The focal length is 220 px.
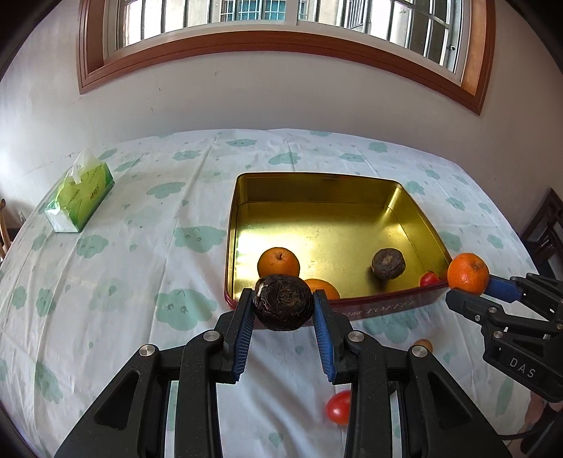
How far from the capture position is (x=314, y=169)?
1.248 ft

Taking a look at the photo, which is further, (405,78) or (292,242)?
(405,78)

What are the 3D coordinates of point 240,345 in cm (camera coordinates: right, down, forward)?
(-1.7, 4.3, 7.8)

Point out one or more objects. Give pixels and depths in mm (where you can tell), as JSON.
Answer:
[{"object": "round table", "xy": [148, 282], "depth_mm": 202}, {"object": "brown wood-framed window", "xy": [282, 46]}, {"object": "dark wrinkled fruit", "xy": [283, 302], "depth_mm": 106}, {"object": "toffee tin", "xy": [415, 303], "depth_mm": 188}, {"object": "green tissue pack", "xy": [80, 197]}]

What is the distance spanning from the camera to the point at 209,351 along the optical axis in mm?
69

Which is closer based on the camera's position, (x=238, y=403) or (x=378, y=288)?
(x=238, y=403)

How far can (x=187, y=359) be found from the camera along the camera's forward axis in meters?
0.061

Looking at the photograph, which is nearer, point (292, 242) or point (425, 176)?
point (292, 242)

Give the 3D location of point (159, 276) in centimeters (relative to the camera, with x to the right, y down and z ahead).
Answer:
(-13.6, 4.2, 20.8)

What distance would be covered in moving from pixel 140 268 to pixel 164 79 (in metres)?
0.618

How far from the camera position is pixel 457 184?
44.1cm

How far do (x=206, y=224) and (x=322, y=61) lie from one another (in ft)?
1.867

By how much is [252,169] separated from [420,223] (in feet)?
0.935

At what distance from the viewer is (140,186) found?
0.321 m

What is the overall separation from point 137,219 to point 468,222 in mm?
605

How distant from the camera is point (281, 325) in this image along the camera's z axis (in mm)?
104

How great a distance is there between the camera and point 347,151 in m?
0.457

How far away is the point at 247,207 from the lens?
29.2 cm
